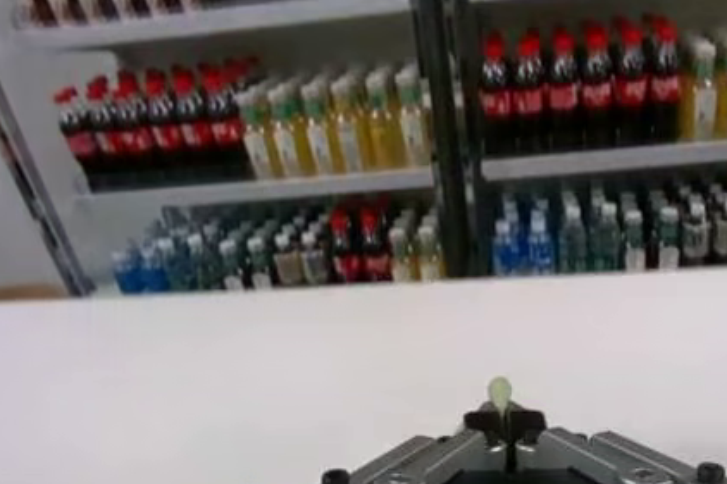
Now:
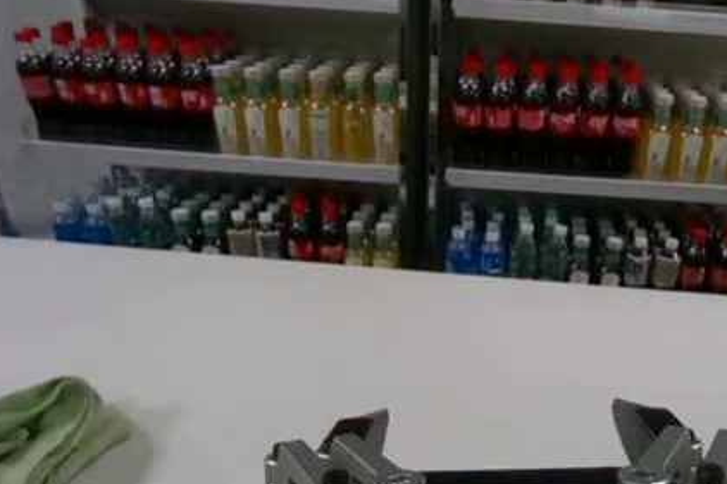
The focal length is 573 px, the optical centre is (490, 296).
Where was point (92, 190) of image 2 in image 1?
[145, 235]
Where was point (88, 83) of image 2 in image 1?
[126, 132]
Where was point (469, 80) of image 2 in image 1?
[493, 66]
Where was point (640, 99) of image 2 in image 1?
[678, 55]
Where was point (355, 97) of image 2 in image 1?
[380, 103]
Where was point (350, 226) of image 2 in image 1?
[392, 235]
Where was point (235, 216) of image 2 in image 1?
[279, 240]
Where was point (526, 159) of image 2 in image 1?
[563, 140]
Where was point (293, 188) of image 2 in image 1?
[333, 205]
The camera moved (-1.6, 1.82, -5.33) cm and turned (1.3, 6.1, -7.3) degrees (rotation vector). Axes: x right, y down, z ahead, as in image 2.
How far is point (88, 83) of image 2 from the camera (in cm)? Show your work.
In image 1: (126, 132)
Lens distortion: small
Corrected for the turn = (126, 132) rotated by (-1.3, -6.1, 7.3) degrees = (63, 82)
Parallax in x = 63 - 88 = -25 px
Pixels from centre = 63 - 490 = -427 px
Depth = (focal length · move right - pixels from centre · move ahead) / parallax = (573 · (-1.6) - (-427) · (-5.33)) / (-25) = (-916.8 - 2275.91) / (-25) = -3192.71 / (-25) = 127.7 cm
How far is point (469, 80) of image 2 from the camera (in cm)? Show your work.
In image 1: (493, 66)
Lens distortion: small
Corrected for the turn = (493, 66) rotated by (-1.3, -6.1, 7.3) degrees = (460, 79)
Parallax in x = 460 - 469 = -9 px, too small to triangulate
Estimated depth ≈ 124.3 cm
